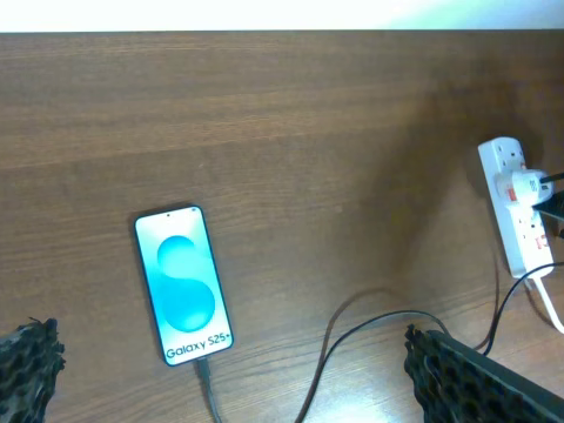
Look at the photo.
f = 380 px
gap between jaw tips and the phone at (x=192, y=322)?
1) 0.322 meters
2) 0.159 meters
1
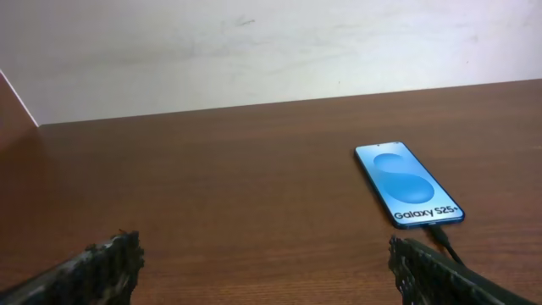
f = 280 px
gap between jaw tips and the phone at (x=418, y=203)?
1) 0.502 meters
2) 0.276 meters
2
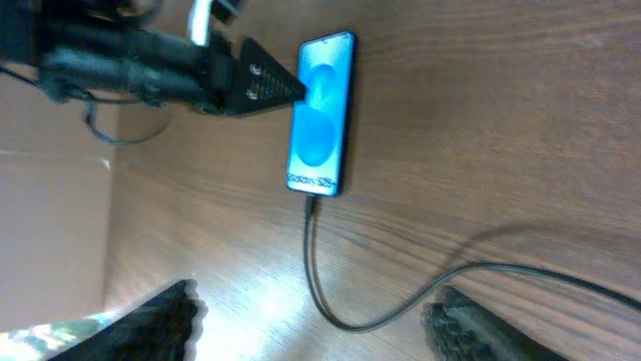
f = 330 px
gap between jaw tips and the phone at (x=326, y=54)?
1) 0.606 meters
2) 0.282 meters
2
